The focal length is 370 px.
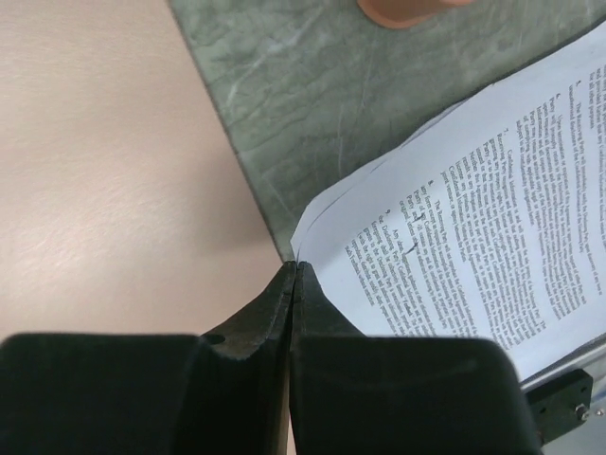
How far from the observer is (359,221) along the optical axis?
0.610 feet

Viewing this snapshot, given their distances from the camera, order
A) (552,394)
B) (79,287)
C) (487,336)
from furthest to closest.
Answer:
(552,394) → (487,336) → (79,287)

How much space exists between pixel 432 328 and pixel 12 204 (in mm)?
217

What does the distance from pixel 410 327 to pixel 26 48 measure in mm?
218

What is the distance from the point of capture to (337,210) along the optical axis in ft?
0.59

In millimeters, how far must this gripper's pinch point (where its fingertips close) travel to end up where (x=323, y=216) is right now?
40

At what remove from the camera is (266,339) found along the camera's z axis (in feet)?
0.24

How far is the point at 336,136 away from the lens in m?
0.17

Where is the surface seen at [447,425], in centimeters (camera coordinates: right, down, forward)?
(1.1, 1.6, 2.9)

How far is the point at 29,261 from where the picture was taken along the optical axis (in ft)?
0.49

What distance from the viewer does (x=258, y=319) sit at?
0.09m

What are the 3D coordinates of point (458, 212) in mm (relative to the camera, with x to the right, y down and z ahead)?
(78, -7, 197)

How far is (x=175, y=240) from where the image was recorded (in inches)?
6.50

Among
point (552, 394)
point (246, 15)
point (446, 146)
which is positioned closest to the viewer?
point (246, 15)

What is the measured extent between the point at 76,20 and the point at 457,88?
156 mm

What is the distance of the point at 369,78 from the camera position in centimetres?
16.0

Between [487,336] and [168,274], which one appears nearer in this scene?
[168,274]

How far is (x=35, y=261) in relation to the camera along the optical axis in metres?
0.15

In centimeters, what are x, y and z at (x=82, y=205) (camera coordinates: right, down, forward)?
(-9.1, -0.8, 14.8)

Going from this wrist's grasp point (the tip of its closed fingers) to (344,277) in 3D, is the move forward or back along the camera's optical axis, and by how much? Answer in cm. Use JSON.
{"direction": "forward", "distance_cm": 4.6}

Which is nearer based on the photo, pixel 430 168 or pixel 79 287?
pixel 79 287

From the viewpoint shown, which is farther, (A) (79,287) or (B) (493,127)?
(B) (493,127)

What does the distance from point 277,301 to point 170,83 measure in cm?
9.4

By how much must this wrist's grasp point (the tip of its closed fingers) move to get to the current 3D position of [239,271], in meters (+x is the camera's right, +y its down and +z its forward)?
(-0.029, 0.004, 0.031)

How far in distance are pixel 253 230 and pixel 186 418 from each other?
0.14 m

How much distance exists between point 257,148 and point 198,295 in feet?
0.25

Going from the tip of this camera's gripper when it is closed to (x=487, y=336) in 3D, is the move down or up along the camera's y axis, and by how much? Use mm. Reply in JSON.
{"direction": "down", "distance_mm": 53}
